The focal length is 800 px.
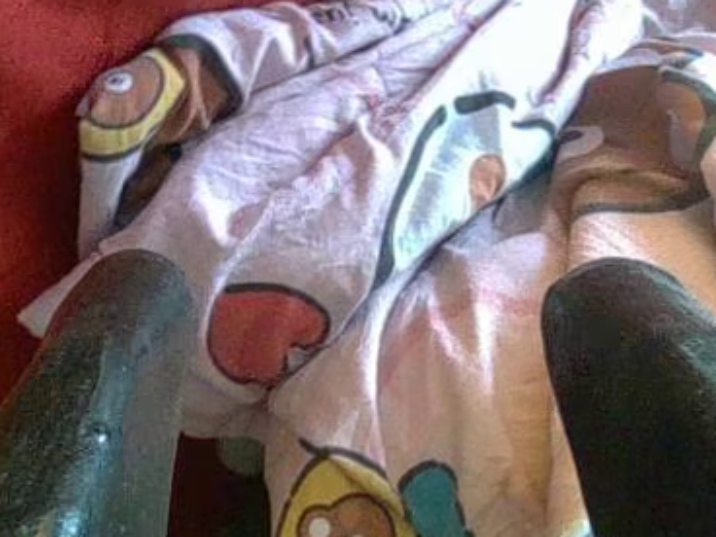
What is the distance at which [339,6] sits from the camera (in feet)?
1.41

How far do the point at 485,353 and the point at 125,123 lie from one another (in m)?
0.19

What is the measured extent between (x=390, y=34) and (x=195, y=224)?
17.5 centimetres

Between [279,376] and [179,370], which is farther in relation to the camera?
[279,376]

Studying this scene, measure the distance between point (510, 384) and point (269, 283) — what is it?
0.383 ft

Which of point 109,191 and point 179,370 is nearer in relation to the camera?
point 179,370

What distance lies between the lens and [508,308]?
377 millimetres

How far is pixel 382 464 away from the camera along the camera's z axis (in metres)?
0.35

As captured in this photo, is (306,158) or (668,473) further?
(306,158)

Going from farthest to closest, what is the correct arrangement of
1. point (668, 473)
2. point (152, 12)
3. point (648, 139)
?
point (648, 139), point (152, 12), point (668, 473)

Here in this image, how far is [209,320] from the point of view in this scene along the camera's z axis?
14.15 inches

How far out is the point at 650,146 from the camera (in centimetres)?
44.3

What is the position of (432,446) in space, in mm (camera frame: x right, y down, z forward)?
(33, 80, 356)

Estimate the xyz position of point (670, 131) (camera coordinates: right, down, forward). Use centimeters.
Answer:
(16.9, -7.5, 43.4)

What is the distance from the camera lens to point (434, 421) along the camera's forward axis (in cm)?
35.8

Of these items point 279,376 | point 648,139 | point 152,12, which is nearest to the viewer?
point 152,12

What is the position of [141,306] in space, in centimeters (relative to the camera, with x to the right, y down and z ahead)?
(-2.4, 0.4, 8.5)

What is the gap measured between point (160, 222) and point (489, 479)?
18.3cm

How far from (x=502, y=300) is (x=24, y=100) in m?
0.23

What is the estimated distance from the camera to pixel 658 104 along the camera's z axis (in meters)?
0.45

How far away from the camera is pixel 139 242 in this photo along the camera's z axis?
1.131ft

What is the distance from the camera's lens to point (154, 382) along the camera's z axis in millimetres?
79

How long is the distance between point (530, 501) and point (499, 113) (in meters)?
0.20
